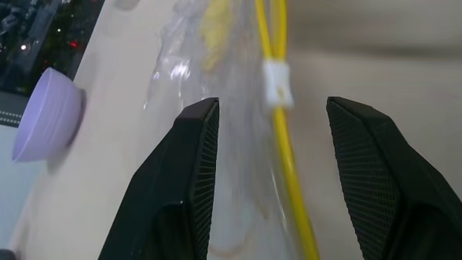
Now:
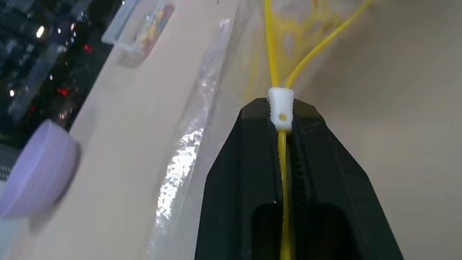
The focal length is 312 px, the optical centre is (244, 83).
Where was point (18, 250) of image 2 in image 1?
[41, 189]
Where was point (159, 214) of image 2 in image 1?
hidden
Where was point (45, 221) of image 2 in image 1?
[60, 163]
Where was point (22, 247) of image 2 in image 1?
[43, 186]
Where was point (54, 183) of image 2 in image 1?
[61, 127]
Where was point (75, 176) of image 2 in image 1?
[83, 121]
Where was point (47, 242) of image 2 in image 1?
[63, 181]
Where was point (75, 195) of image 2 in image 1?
[83, 138]
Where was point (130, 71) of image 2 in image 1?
[127, 14]
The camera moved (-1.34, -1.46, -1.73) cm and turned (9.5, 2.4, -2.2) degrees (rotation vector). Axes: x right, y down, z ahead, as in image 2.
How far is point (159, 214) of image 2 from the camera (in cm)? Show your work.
In image 1: hidden, so can't triangulate
Depth ≈ 22.4 cm
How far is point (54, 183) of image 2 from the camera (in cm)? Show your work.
In image 1: (61, 127)
Lens distortion: small
With the camera's turn undone = (61, 127) rotated by (-9.5, -2.4, 2.2) degrees = (33, 176)
Disparity in x = 33 − 54 = -21 px
Pixels from centre = 33 − 244 = -211 px
Depth = (focal length × move right − pixels from centre × move ahead) / disparity = (312 × (-1.34) − (-211) × (-1.73)) / (-21) = (-418.08 − 365.03) / (-21) = -783.11 / (-21) = 37.3 cm
